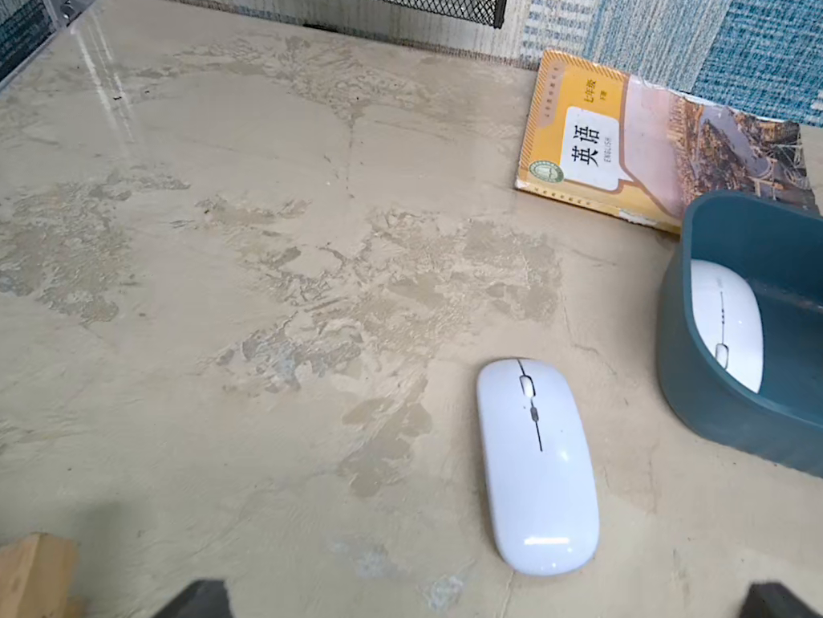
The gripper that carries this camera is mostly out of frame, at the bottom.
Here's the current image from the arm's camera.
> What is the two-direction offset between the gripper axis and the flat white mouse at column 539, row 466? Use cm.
It's 2.4 centimeters right and 10.1 centimeters down.
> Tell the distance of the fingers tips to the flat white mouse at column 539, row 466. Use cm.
17.5 centimeters in a straight line.
